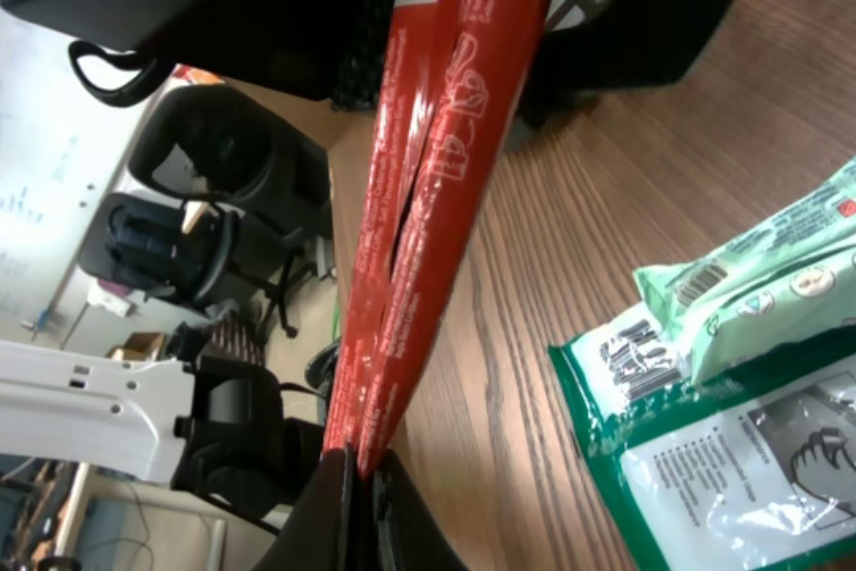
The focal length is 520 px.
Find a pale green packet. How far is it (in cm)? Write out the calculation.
Location: (782, 284)
Edge pixels: (760, 224), (817, 332)
Size in pixels = √((817 - 760)² + (332 - 224)²) = 122 px
True size ≈ 4.7 cm
Depth = focal length · true size / size in pixels = 520 · 4.7 / 122 = 20.0 cm
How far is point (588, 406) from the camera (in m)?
0.276
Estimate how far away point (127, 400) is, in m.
0.303
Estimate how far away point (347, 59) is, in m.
0.132
